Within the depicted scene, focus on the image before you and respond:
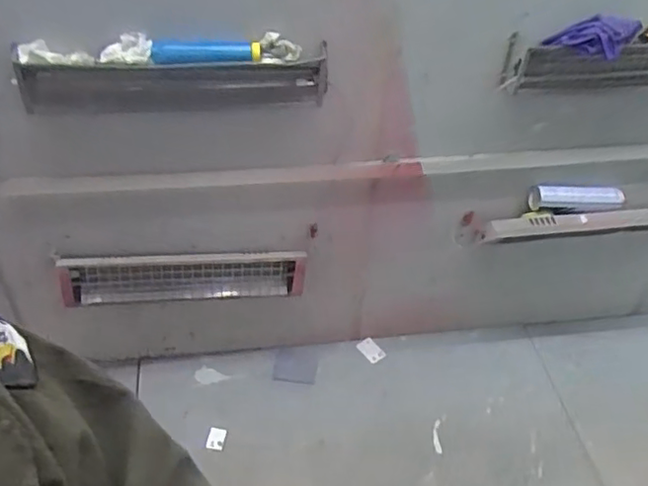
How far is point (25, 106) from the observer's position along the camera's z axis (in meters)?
1.298

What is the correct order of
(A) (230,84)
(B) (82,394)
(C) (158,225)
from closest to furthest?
(B) (82,394)
(A) (230,84)
(C) (158,225)

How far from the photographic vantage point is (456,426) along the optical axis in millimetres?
1802

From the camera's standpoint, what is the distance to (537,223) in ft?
5.629

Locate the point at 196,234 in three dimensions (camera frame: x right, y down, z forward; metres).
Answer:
(-0.336, -0.022, 1.659)

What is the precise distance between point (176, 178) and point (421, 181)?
2.051 feet

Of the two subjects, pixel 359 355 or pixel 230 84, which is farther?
pixel 359 355

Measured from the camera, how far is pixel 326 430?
1796 mm

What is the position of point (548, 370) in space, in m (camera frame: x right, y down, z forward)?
(0.694, 0.395, 1.949)

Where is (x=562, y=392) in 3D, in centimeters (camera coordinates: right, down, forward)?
(72.3, 45.4, 191.2)

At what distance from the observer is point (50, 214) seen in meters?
1.601

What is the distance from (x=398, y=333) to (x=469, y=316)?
238 mm

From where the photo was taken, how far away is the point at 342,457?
1.732 metres

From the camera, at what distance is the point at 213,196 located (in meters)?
1.594

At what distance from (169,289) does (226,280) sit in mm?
150

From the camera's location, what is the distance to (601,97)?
1534 mm

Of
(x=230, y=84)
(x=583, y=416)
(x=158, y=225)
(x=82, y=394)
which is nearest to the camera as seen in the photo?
(x=82, y=394)

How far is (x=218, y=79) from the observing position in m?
1.347

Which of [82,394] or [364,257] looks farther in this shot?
[364,257]

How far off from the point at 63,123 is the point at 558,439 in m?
1.530

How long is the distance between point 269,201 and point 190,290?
311 mm

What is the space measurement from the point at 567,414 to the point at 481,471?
0.346 meters
